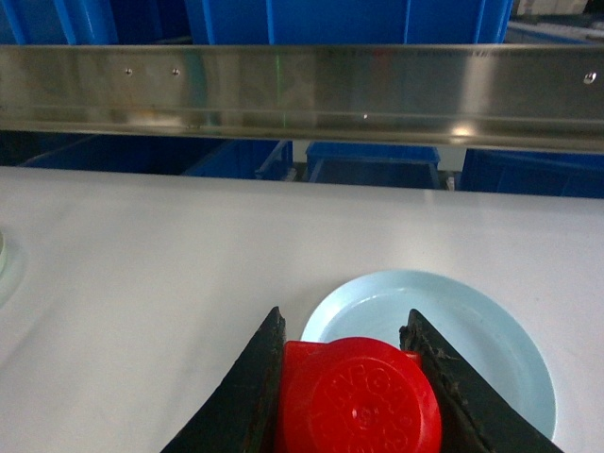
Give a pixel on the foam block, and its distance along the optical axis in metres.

Foam block not visible

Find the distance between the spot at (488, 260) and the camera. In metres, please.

0.384 m

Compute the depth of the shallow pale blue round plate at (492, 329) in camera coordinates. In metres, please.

0.311 m

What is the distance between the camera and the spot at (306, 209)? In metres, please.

0.464 m

